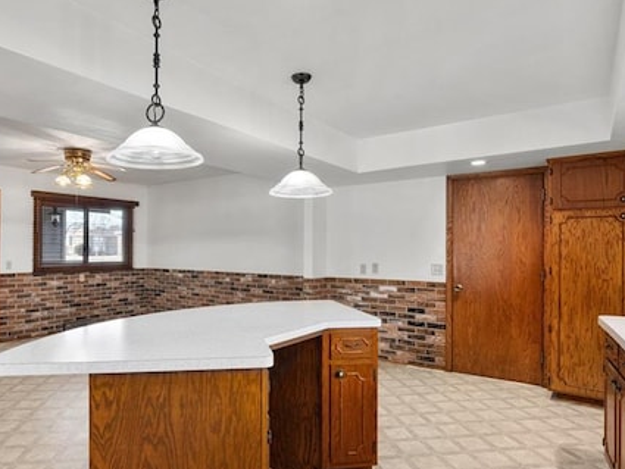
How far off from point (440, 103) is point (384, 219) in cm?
183

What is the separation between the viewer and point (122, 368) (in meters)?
1.48

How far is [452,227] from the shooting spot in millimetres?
4815

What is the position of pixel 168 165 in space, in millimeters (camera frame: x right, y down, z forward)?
(-726, -343, 2104)

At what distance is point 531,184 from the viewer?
4.47 meters

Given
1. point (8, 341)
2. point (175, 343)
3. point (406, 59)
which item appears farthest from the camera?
point (8, 341)

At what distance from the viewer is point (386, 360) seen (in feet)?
16.6

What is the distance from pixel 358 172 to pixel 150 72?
2613 millimetres

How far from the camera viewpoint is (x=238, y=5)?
2.07m

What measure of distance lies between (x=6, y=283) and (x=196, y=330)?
16.1ft

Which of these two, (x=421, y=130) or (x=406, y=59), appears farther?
(x=421, y=130)

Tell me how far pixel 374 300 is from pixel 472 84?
8.98ft

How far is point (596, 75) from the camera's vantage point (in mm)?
3059

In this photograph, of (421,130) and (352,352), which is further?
(421,130)

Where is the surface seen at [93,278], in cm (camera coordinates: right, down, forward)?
(-348, 70, 649)

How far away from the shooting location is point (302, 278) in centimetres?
546

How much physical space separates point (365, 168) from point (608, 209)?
2078 millimetres

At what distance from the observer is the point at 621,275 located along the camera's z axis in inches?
150

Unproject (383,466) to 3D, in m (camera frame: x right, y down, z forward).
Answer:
(0.42, 1.42, 2.62)

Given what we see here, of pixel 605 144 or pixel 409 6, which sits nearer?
pixel 409 6

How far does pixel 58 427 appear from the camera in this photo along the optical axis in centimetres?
295

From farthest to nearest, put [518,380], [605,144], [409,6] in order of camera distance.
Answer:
[518,380]
[605,144]
[409,6]

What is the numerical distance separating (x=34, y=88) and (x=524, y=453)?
12.0ft
